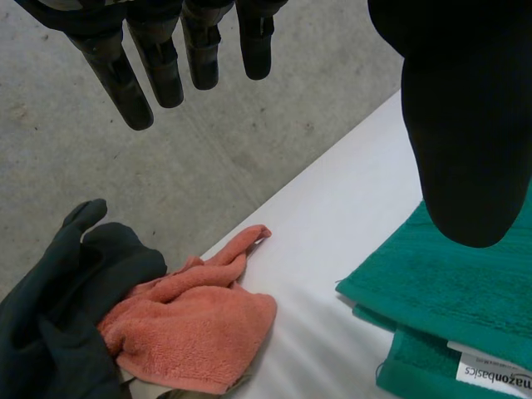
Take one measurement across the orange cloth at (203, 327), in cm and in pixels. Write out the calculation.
Physical size ≈ 15.6 cm
Endpoints: (124, 369), (266, 294)
Size in pixels = √((266 - 124)² + (369 - 294)²) = 161 px
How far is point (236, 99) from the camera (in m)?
0.70
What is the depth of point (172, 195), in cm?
66.6
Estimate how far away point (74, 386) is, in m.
0.23
